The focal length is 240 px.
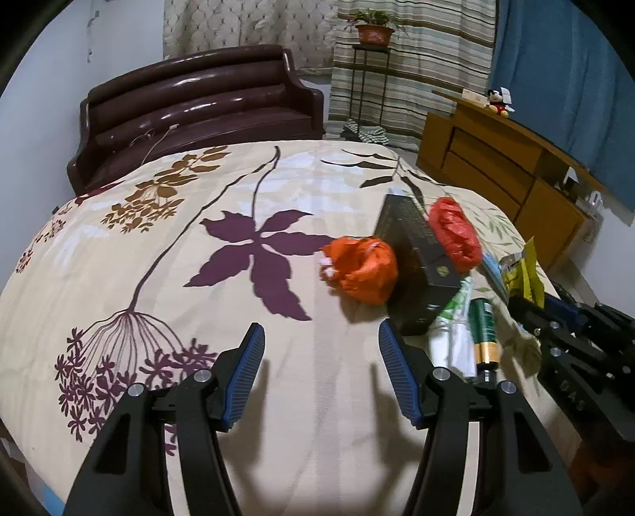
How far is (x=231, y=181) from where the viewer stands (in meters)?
0.278

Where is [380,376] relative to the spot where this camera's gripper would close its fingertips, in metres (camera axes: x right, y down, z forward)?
(0.036, 0.031, 0.003)

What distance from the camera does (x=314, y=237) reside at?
0.689 feet

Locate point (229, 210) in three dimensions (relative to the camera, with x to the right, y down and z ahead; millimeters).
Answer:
(-95, -59, 235)

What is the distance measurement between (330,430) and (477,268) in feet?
0.628

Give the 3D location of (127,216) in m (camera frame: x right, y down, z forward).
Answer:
(-0.243, -0.063, 0.228)

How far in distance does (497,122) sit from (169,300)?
1.537 metres

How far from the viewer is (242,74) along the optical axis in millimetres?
1469

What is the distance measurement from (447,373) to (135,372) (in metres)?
0.175

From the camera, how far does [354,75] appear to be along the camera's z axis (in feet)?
5.189

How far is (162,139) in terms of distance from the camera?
1.201 meters

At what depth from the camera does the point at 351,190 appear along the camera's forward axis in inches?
10.70

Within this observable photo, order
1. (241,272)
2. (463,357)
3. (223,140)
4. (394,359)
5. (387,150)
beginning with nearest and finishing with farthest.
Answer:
(394,359), (463,357), (241,272), (387,150), (223,140)

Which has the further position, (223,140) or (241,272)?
(223,140)

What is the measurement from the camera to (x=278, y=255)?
0.194 m

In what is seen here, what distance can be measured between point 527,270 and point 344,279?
0.445ft

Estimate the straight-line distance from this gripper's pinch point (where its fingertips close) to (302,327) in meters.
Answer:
0.026

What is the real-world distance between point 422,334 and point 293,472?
11.9 cm

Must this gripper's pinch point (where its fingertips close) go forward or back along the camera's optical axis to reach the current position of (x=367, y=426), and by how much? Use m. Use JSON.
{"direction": "back", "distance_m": 0.019}

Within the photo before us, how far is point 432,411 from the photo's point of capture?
2.39 inches

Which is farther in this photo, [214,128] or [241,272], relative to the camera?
[214,128]

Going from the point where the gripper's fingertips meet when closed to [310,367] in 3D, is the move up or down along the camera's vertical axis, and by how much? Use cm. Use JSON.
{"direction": "down", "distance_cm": 2.4}

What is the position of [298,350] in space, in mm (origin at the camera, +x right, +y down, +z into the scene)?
(-14, 51, 143)

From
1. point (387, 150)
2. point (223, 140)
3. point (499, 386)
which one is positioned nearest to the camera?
point (499, 386)

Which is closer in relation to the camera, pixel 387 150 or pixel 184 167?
pixel 184 167

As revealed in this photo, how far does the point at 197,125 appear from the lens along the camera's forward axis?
1.371 meters
